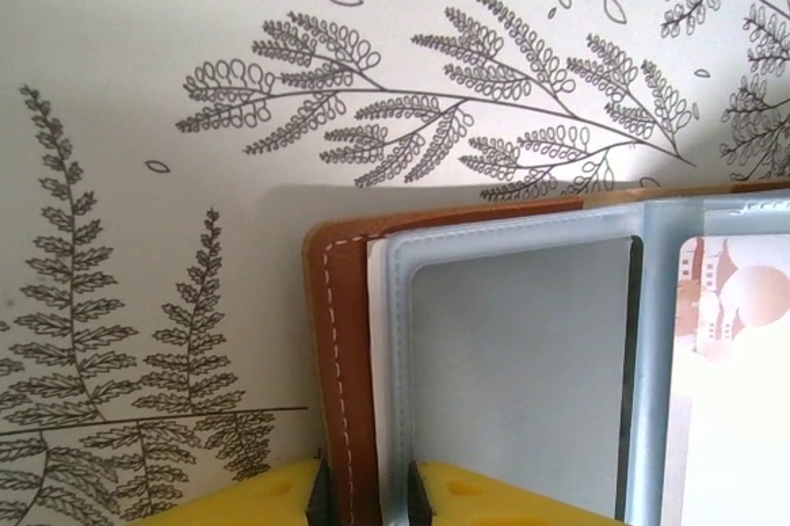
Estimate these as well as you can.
Input: If a cloth were dragged sideways across the view toward the right, which would be the final one it met, the grey card at column 519, row 372 or the pale picture card at column 736, row 372?
Output: the pale picture card
Input: For someone standing in front of the camera and facing it, is the pale picture card at column 736, row 372 to their left or right?
Output: left
Input: After turning this image 90 degrees to the right, is the grey card at column 519, row 372 in the bottom or top half?
Output: bottom
